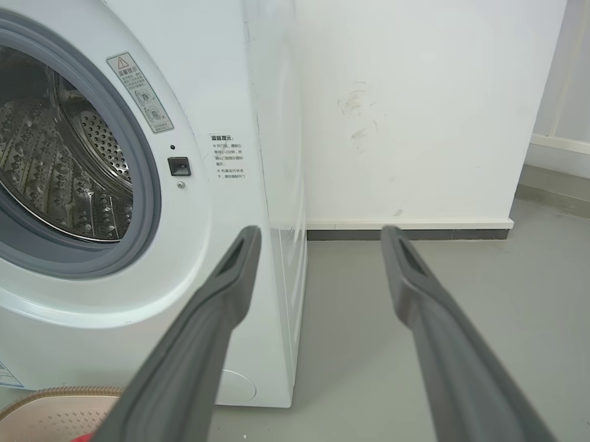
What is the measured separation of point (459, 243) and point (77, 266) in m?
1.037

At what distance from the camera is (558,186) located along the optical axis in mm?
1230

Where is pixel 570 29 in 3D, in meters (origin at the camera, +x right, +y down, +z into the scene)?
(1.114, -0.781, 1.086)

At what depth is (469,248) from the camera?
97.1 cm

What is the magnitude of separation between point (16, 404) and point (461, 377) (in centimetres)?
66.2

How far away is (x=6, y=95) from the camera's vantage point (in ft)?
1.899

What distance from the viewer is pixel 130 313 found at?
486 mm

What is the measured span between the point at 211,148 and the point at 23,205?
0.429 m

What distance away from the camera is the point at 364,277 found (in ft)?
2.930

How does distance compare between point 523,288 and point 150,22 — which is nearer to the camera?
point 150,22

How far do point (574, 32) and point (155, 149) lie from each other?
65.06 inches

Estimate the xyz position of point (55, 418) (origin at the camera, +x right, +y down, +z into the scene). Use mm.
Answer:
(-390, 323, 500)

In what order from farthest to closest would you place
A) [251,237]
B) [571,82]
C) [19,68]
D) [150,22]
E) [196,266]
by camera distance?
1. [571,82]
2. [19,68]
3. [196,266]
4. [150,22]
5. [251,237]

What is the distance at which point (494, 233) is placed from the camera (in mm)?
996

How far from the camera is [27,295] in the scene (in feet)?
1.647

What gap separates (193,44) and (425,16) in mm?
739

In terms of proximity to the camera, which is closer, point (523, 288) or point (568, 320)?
point (568, 320)

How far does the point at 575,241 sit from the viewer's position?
3.104ft

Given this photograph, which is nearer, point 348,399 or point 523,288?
point 348,399

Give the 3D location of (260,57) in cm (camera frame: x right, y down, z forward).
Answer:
(-3.6, -17.4, 32.1)

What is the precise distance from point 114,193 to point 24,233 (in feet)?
0.988

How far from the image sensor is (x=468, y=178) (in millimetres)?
928

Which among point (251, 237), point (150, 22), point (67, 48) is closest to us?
point (251, 237)
